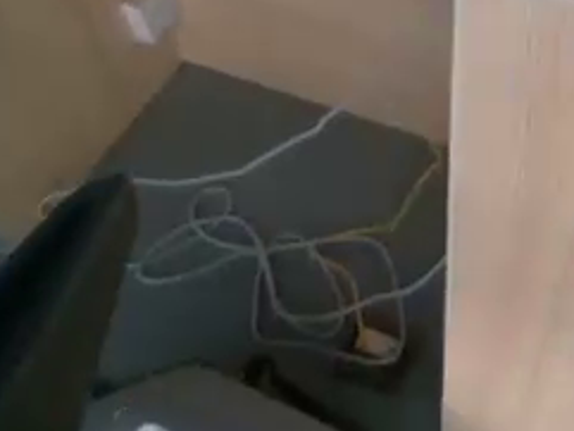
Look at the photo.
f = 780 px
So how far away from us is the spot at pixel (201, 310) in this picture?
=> 4.2 feet
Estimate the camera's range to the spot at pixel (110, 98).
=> 4.6 feet
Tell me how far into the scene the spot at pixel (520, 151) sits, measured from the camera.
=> 1.6 feet
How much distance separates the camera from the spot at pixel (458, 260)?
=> 2.1 feet
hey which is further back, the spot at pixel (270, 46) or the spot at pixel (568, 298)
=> The spot at pixel (270, 46)
